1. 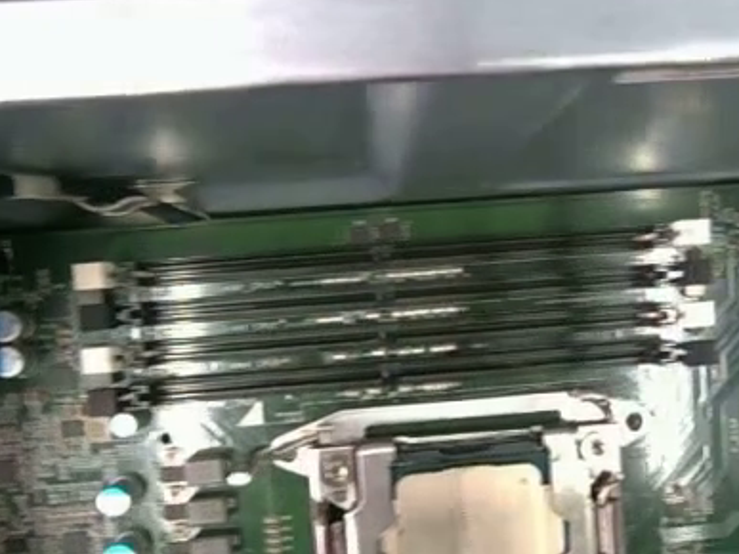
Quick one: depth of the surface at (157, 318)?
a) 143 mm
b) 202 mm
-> b
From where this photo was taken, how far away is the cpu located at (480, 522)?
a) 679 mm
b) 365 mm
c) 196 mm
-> c
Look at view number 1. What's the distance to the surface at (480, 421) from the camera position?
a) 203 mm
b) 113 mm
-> a
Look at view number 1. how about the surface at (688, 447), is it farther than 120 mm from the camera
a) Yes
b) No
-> a
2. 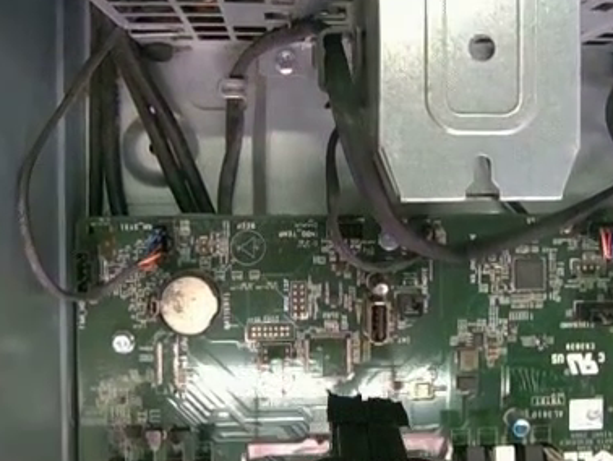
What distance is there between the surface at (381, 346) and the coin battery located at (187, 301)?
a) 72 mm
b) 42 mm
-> a
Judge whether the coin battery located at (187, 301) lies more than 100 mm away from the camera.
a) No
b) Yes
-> b
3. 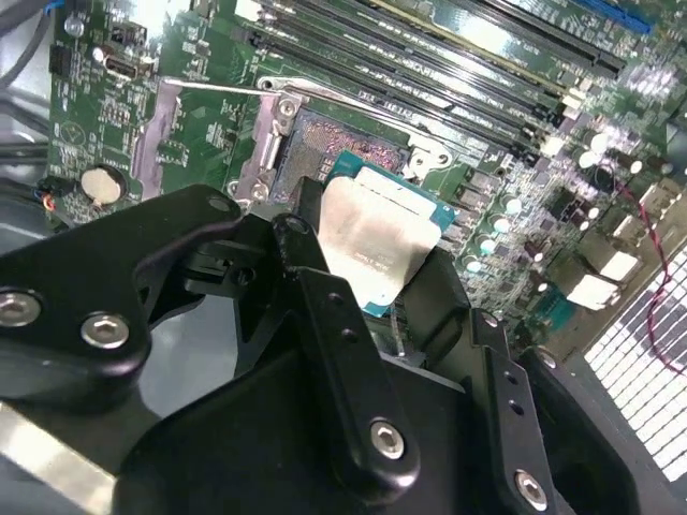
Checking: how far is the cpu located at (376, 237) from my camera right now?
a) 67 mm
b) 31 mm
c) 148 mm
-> c
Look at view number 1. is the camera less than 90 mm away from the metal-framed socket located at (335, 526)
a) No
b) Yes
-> a
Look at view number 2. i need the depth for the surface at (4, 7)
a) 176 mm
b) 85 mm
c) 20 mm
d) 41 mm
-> a
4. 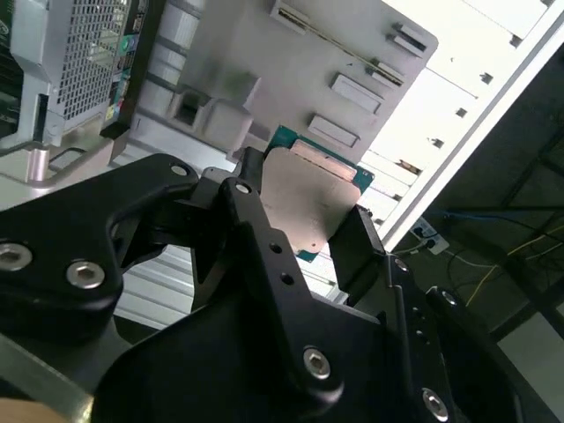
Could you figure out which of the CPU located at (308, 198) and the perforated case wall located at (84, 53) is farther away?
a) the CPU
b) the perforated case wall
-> b
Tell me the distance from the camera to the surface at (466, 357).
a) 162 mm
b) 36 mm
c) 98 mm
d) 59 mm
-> c
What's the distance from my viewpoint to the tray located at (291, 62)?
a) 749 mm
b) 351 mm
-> b
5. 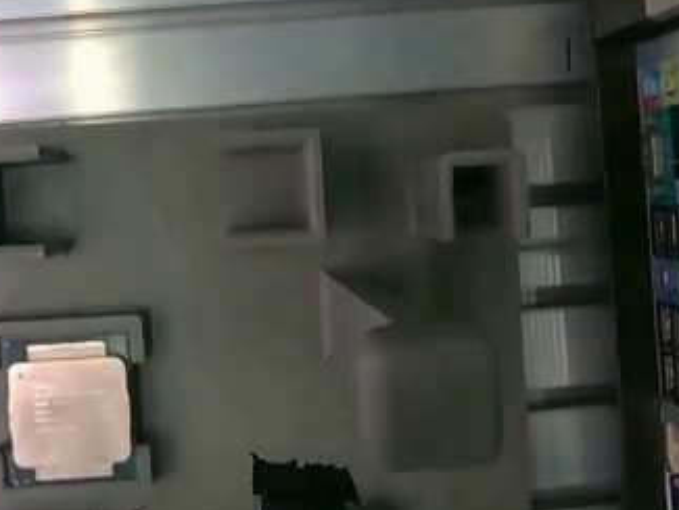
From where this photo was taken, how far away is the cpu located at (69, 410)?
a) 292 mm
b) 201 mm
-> a
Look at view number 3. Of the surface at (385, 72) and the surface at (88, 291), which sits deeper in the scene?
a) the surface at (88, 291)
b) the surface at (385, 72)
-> b
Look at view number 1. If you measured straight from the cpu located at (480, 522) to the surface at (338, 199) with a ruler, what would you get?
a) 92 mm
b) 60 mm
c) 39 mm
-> a
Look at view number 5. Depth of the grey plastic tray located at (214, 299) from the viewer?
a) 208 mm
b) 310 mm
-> b
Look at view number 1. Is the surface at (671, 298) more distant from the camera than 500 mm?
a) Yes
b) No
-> b
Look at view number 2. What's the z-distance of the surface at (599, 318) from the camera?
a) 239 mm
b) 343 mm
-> a
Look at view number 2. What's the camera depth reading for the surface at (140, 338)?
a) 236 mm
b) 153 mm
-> a
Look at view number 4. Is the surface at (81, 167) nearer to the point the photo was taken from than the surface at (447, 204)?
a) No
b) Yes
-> b
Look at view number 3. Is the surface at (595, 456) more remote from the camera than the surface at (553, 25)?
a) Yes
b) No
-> b
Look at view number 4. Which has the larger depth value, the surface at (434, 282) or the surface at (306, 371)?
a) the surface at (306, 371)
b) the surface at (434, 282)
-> b
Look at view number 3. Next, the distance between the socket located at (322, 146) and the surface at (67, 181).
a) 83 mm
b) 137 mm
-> b
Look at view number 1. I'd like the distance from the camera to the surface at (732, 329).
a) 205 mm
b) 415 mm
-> a
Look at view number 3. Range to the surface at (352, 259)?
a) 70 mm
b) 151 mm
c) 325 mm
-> b
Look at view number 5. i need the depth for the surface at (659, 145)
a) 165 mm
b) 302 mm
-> b
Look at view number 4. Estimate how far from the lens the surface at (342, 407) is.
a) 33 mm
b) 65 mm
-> b
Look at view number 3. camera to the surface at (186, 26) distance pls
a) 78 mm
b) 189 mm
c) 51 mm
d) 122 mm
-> b
